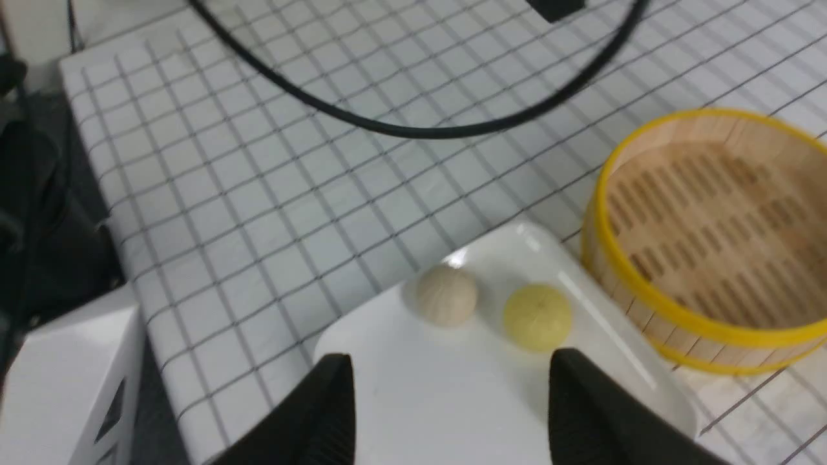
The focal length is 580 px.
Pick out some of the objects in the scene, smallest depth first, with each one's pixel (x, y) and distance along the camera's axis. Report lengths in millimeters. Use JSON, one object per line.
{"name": "white tray", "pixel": [426, 393], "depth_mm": 472}
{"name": "beige round object", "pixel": [447, 296], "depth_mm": 479}
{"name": "yellow round basket", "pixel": [707, 228], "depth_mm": 519}

